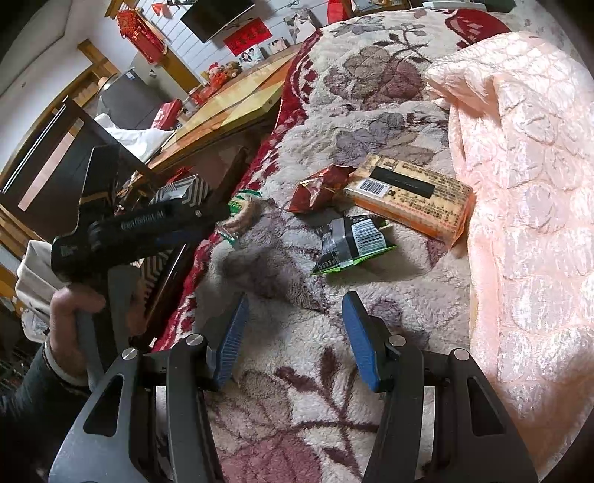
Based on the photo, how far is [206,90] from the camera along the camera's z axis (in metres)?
1.792

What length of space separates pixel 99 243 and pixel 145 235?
0.038m

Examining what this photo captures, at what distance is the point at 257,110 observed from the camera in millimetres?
490

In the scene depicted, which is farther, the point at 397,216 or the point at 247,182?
the point at 247,182

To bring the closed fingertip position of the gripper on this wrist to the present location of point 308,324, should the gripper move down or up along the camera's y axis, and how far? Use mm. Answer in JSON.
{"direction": "down", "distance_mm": 25}

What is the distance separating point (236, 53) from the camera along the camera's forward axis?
62.20 inches

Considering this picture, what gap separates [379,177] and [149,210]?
0.187 metres

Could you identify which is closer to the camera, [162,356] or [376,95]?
[162,356]

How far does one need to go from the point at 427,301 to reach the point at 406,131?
0.698ft

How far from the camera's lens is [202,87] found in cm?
201.9

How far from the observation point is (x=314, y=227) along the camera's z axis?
0.698 ft

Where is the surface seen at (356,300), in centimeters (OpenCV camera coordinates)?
(3.1, 2.8, 10.8)

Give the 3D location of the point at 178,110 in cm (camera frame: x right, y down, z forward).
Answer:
(-84.7, -97.1, 131.4)

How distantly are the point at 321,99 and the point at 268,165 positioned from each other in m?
0.178

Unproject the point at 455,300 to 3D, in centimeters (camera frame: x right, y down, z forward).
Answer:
(10.8, 3.8, 12.2)

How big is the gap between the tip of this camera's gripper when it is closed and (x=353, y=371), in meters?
0.065

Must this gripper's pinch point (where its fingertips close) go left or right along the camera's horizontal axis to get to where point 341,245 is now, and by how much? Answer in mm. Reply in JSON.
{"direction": "right", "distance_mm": 31}

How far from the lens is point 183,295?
0.288 metres

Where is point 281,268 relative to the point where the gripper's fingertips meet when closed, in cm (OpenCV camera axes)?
(-1.2, -1.6, 6.5)

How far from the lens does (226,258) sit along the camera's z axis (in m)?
0.240

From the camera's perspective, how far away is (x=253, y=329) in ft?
0.618

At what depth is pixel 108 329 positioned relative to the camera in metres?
0.134

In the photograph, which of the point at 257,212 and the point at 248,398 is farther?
the point at 257,212

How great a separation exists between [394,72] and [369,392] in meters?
0.408

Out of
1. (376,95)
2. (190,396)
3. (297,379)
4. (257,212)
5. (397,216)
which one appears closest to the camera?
(190,396)

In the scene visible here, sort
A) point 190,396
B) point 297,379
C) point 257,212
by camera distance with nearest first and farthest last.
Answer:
point 190,396 < point 297,379 < point 257,212

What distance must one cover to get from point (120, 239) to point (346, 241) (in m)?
0.160
